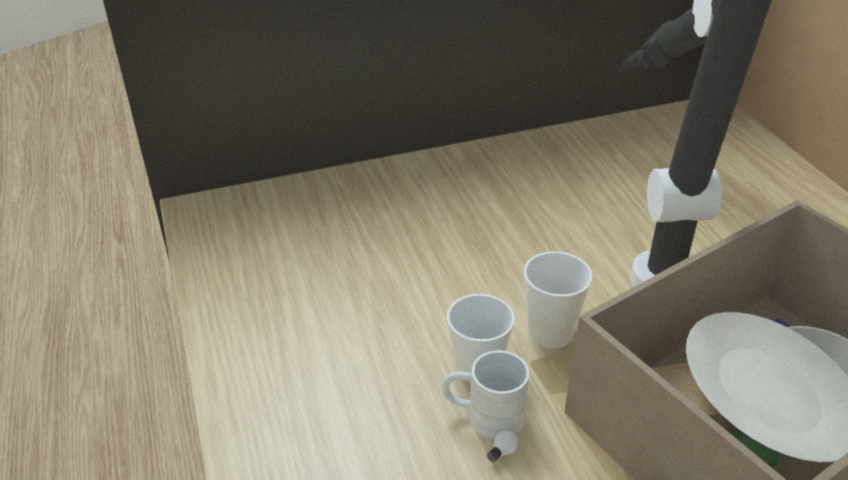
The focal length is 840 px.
Looking at the picture, what's the actual width of the mug near (489,403)?
0.094 m
What depth does the camera see the mug near (489,403) at?
1.010 m
What's the spatial distance between the plate near (772,384) and the mug near (489,403)?
0.342 m
